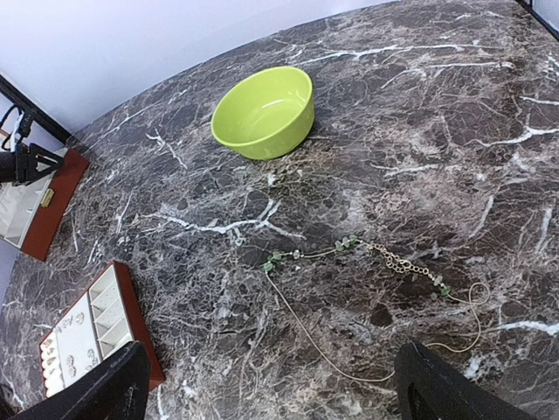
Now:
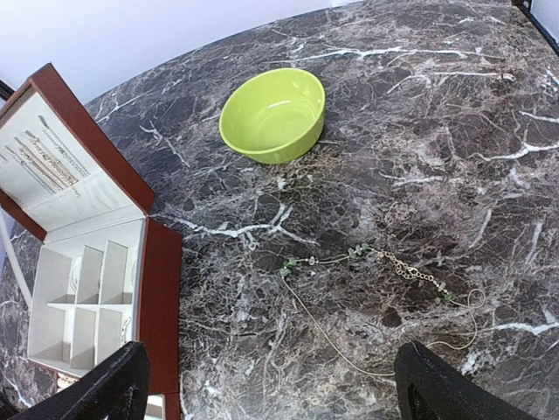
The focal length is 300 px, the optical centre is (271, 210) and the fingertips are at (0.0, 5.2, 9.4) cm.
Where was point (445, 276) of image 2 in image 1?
[443, 269]
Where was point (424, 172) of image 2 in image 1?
[418, 161]
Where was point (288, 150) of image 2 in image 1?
[277, 145]
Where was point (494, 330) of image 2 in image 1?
[501, 329]
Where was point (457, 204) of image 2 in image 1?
[454, 191]
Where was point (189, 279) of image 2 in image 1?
[177, 276]
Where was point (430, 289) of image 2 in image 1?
[425, 284]
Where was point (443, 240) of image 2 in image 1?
[439, 230]
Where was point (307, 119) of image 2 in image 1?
[294, 112]
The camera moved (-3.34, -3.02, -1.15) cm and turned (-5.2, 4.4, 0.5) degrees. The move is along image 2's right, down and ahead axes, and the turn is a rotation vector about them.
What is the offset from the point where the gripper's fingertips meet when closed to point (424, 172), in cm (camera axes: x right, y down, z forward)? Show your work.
Match in image 1: (418, 161)
Lens distortion: large, but it has little effect on this depth
Without the rotation = (418, 161) rotated by (5.2, -4.4, -0.5) degrees = (392, 134)
Disparity in y = 134 - 172 = -38 px
Pixels from centre = 134 - 210 = -76 px
Depth = (focal length * move down - pixels from centre * move ahead) / disparity = (300 * (-3.02) - (-76) * (-1.15)) / (-38) = (-906 - 87.4) / (-38) = -993.4 / (-38) = 26.1 cm
Right of the camera ≈ 14.6 cm
Down from the camera ≈ -3.6 cm
From the fingertips = (right, down, depth) - fingertips = (14.6, -3.6, 26.1) - (0.0, 5.2, 9.4) = (14.6, -8.8, 16.7) cm
Between the fingers? no
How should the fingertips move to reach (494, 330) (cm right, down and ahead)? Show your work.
Match in image 1: (501, 329)
Lens distortion: too large to triangulate
Depth ≈ 17.9 cm
Right of the camera ≈ 17.7 cm
Down from the camera ≈ 9.5 cm
From the fingertips = (right, down, depth) - fingertips = (17.7, 9.5, 17.9) - (0.0, 5.2, 9.4) = (17.7, 4.3, 8.5) cm
Between the fingers? no
